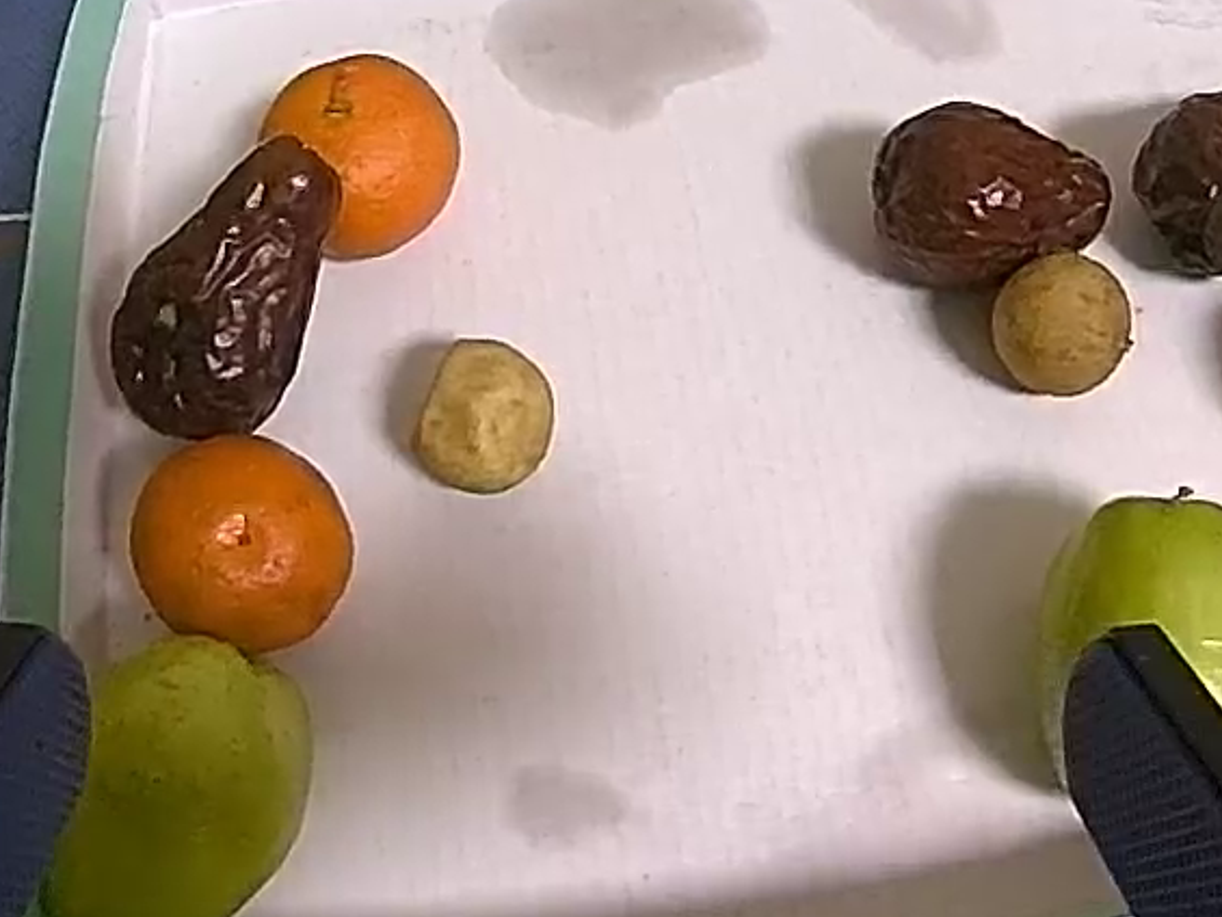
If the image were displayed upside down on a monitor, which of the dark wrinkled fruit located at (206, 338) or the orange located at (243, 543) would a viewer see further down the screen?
the dark wrinkled fruit
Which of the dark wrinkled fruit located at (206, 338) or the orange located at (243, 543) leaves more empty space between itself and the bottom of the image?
the dark wrinkled fruit
